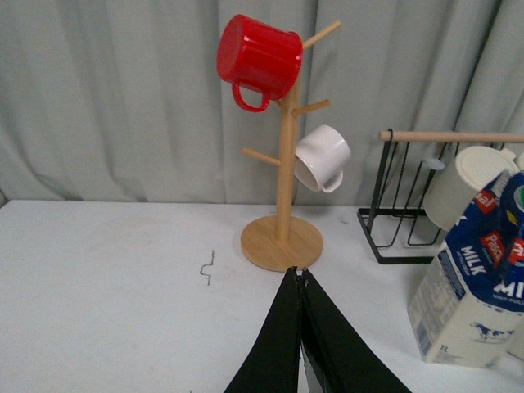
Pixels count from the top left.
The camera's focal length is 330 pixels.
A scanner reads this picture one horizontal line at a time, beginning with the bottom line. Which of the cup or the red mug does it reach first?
The cup

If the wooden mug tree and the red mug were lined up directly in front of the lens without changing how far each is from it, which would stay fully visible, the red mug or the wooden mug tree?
The red mug

